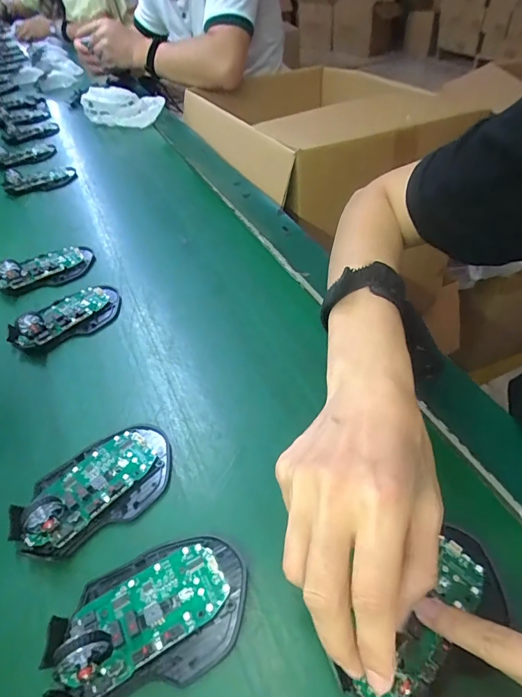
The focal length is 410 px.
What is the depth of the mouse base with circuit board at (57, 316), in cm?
44.6
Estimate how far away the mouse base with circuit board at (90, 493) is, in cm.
30.7
